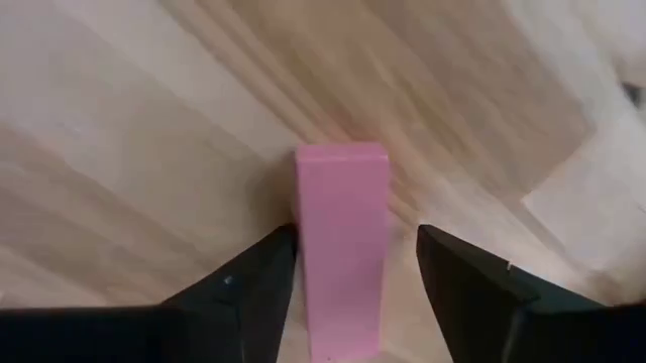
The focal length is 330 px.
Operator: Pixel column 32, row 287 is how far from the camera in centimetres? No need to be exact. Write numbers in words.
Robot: ten centimetres
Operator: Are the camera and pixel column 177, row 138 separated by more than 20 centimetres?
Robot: no
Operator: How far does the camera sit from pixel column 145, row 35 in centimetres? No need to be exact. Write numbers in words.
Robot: seven centimetres
